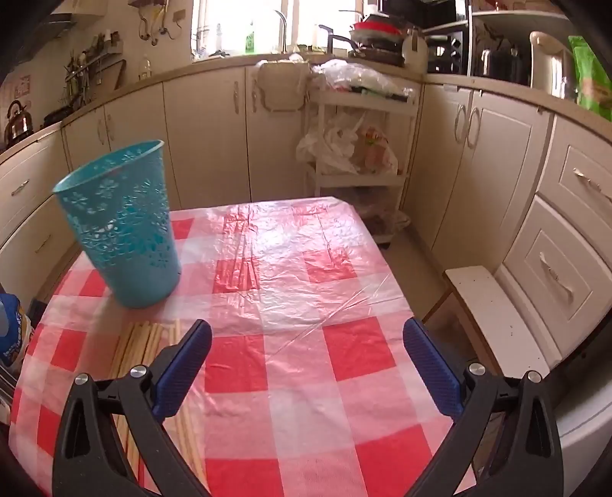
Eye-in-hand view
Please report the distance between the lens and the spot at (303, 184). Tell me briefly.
Close to 968 millimetres.
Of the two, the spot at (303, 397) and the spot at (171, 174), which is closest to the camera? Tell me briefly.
It looks like the spot at (303, 397) is nearer.
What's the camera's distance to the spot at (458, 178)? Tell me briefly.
667 millimetres, roughly.
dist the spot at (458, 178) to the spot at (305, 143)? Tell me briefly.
They're about 549 millimetres apart.
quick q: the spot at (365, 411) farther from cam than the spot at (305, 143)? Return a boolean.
false
